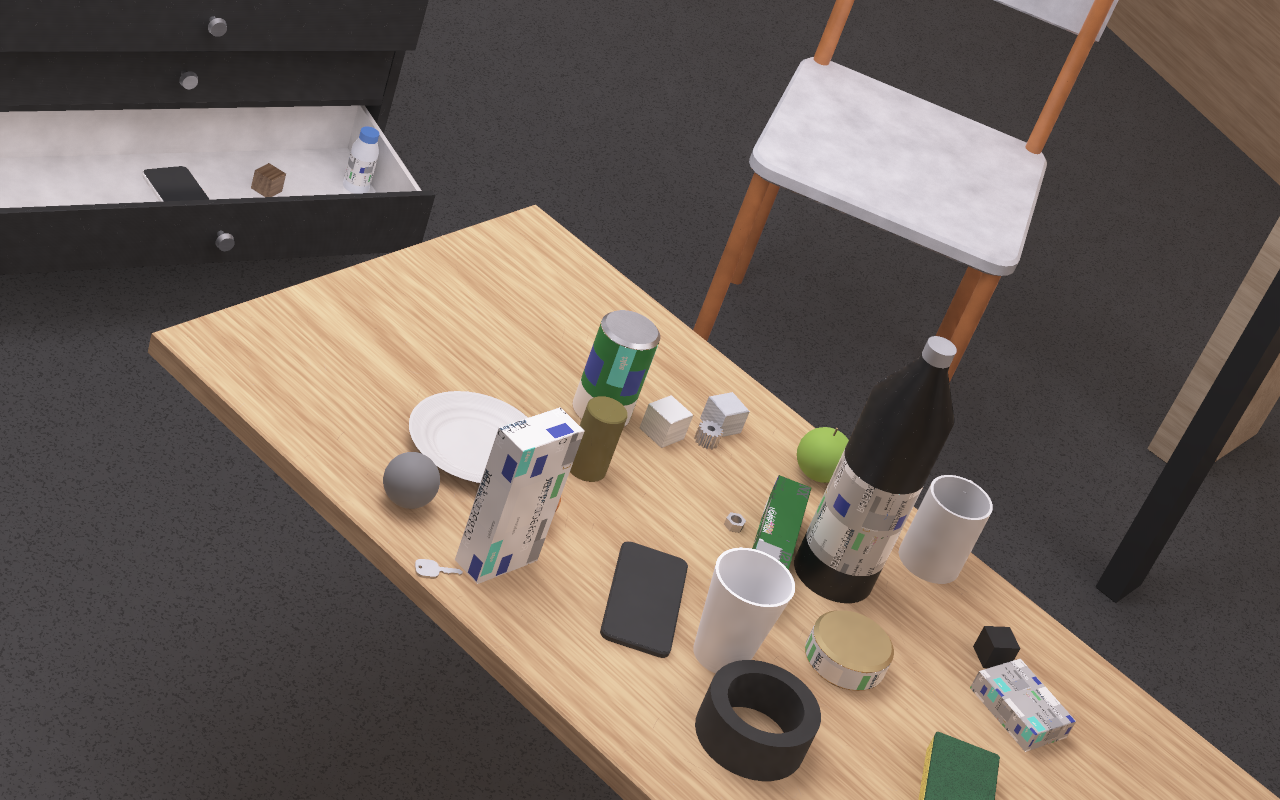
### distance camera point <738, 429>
2.43 m from the camera.

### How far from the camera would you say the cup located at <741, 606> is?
2.05 m.

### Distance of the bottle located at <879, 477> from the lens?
2.16 m from the camera.

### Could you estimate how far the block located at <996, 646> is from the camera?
Somewhere near 2.23 m.

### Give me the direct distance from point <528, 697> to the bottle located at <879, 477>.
I get 0.42 m.

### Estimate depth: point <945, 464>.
Roughly 3.63 m from the viewpoint.

